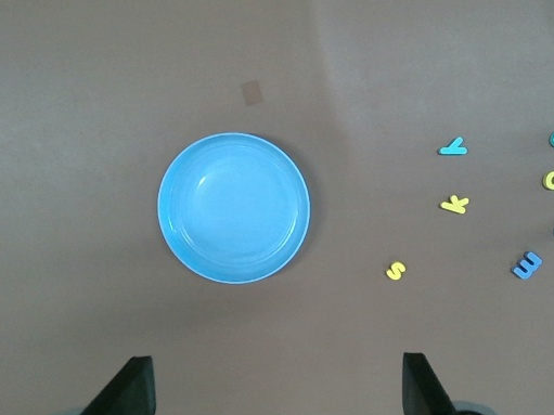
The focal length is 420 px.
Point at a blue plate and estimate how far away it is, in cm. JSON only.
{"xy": [234, 208], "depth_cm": 56.3}
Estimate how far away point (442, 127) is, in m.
0.553
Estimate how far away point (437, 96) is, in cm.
54.8
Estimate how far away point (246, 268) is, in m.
0.565
